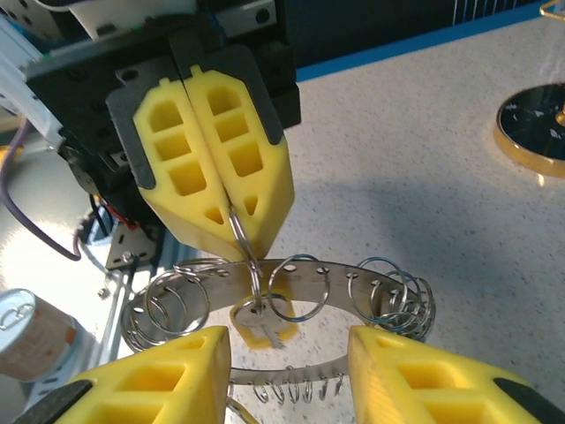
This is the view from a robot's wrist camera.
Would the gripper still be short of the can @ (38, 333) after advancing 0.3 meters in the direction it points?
no
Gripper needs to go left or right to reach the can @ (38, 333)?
Left, no doubt.
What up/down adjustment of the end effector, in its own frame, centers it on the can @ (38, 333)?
Shift 0.174 meters down.
